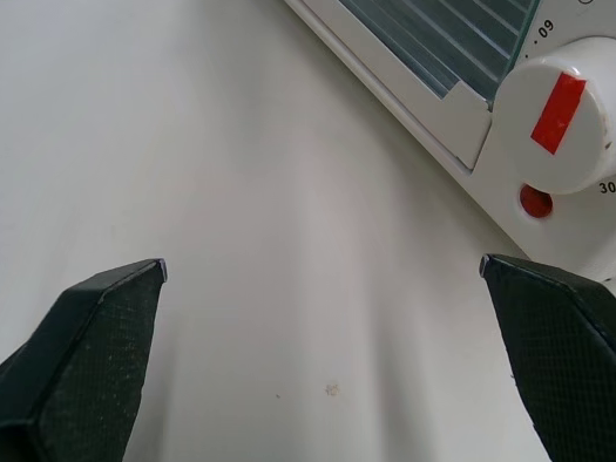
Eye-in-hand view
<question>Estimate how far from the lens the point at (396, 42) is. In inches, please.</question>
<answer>I'd say 9.2 in.</answer>
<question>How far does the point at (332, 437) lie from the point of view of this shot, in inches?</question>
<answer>The depth is 5.7 in.</answer>
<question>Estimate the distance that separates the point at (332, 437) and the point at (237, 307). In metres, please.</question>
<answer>My estimate is 0.059 m.</answer>
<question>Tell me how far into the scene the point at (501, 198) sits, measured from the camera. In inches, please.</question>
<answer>The depth is 6.5 in.</answer>
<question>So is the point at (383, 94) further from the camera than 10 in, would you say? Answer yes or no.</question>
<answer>No.</answer>
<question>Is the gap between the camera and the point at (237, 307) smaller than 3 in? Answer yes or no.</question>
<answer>No.</answer>
